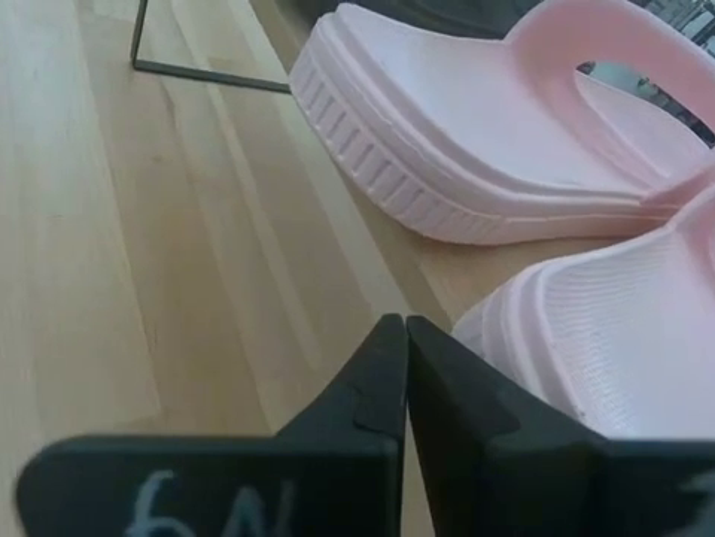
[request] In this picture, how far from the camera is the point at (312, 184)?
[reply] 15.0 inches
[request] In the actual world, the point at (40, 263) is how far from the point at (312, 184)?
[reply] 7.8 inches
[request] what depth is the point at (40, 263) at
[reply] 9.3 inches
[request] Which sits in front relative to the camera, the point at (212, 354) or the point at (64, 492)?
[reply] The point at (64, 492)
